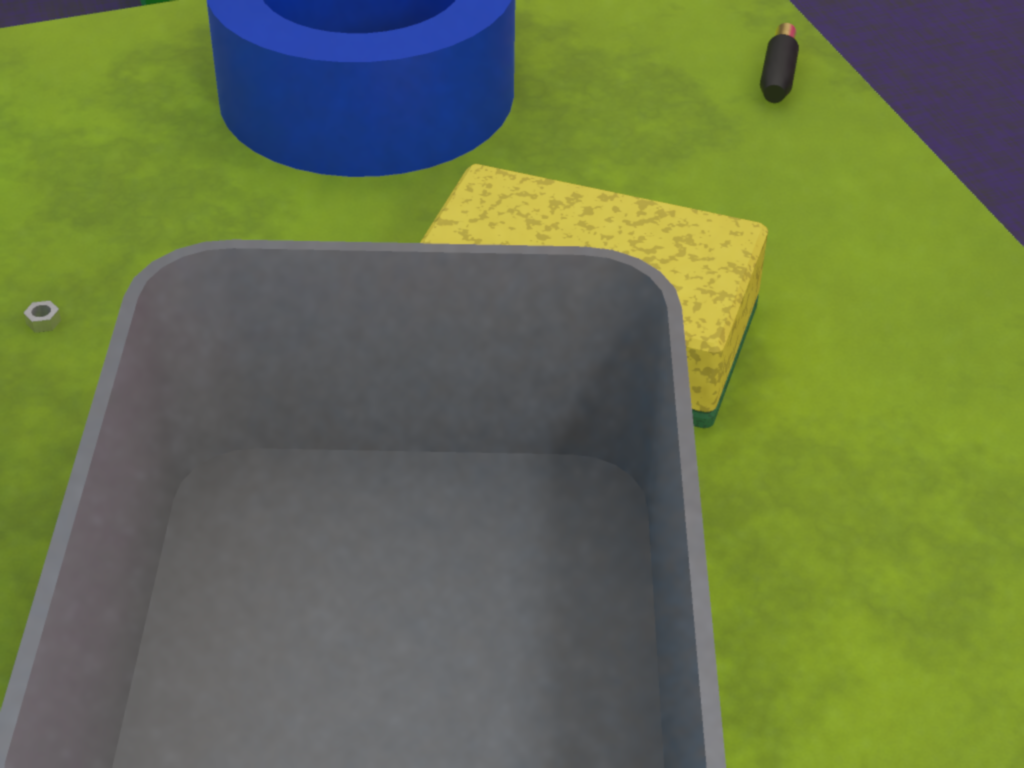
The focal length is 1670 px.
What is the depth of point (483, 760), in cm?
41.8
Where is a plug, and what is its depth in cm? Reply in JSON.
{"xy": [780, 64], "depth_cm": 64.7}
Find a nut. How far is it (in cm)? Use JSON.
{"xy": [42, 316], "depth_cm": 54.8}
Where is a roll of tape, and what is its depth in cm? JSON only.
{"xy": [363, 80], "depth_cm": 58.2}
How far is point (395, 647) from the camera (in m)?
0.444
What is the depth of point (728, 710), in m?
0.434
